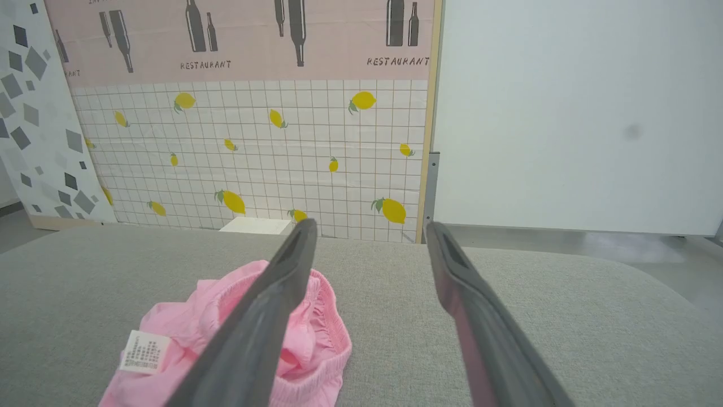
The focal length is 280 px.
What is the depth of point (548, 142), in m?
0.935
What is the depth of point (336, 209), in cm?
97.0
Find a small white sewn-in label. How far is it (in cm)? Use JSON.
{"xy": [147, 346], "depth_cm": 18.6}
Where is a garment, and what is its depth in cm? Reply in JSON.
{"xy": [317, 341], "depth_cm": 24.5}
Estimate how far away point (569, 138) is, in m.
0.920
